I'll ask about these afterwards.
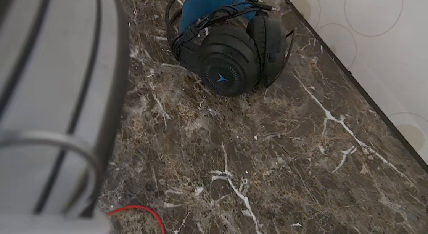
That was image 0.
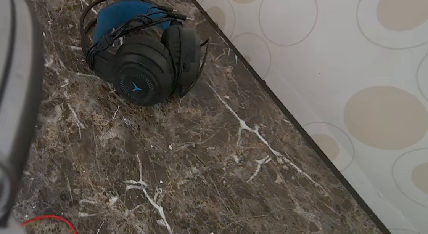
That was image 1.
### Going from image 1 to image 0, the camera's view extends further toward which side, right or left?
left

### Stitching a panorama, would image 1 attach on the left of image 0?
no

